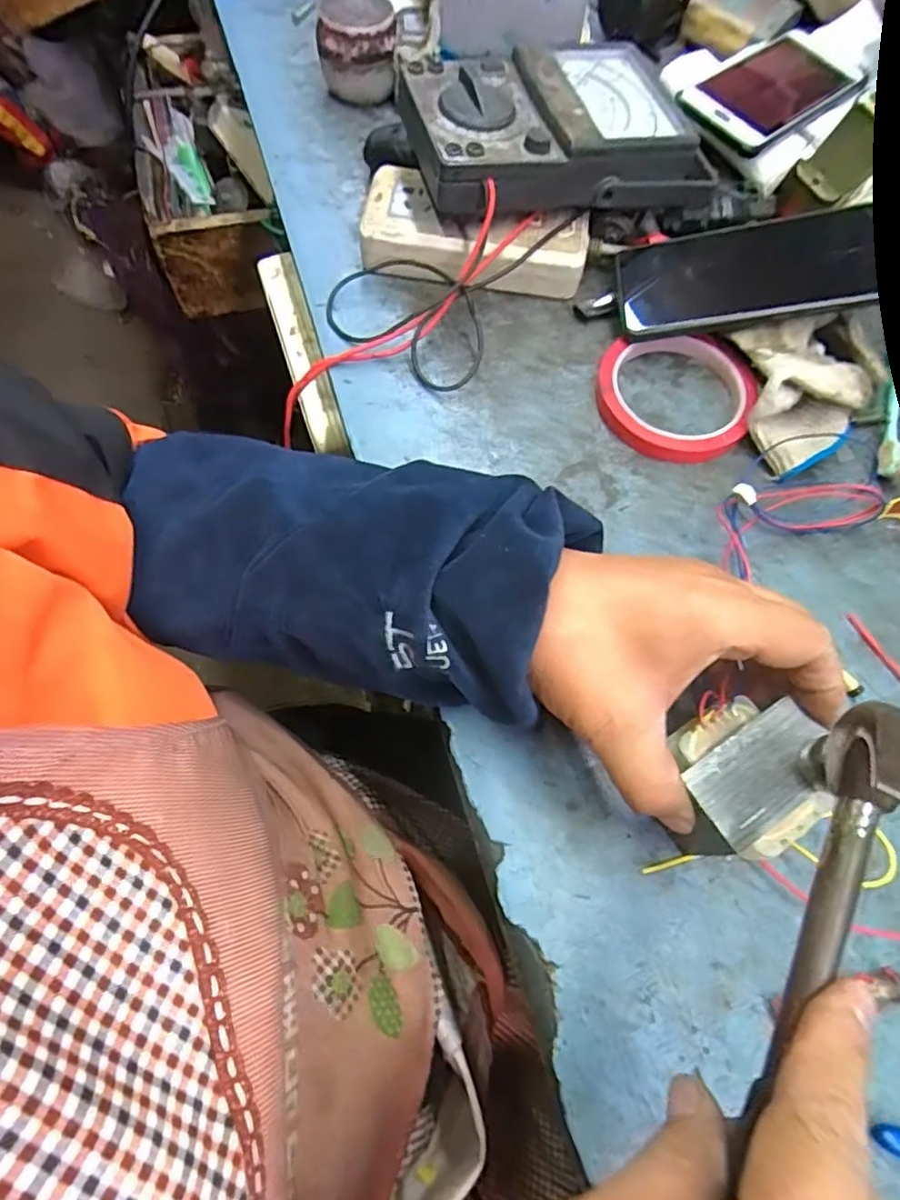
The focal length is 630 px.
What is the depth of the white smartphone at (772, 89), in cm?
47.2
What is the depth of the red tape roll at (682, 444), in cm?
39.1
